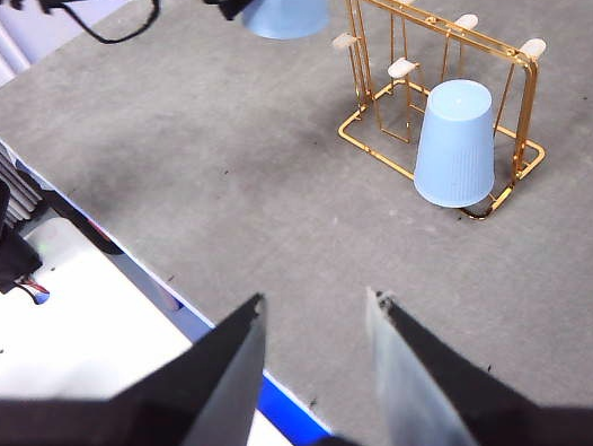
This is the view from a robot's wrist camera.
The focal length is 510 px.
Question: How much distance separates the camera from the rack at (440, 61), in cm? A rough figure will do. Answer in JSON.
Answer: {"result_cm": 69}

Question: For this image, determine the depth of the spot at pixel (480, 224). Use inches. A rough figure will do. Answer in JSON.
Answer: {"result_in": 21}

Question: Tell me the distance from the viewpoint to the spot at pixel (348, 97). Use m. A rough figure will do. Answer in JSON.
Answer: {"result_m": 0.69}

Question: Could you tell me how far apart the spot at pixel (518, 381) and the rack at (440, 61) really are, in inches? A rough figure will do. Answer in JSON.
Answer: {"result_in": 17}

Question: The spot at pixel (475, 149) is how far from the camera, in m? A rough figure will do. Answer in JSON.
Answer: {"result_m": 0.45}

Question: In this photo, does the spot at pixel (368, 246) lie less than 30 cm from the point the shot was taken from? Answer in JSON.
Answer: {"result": false}

